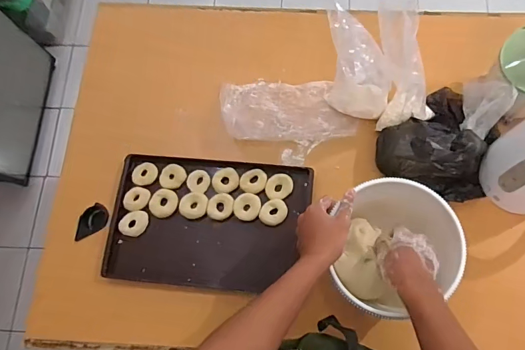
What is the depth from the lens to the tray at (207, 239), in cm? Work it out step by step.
Edge pixels: (109, 217), (295, 233)
Physical size parallel to the image plane ≈ 36.5 cm
Apparent size = √((295 − 109)² + (233 − 217)²) = 187 px
Focal length ≈ 390 px
Depth = focal length × physical size ÷ apparent size = 390 × 36.5 ÷ 187 = 76.1 cm
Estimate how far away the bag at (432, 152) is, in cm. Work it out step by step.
Edge pixels: (447, 87), (447, 202)
Physical size parallel to the image plane ≈ 21.8 cm
Apparent size = 202 − 87 = 115 px
Depth = focal length × physical size ÷ apparent size = 390 × 21.8 ÷ 115 = 73.9 cm
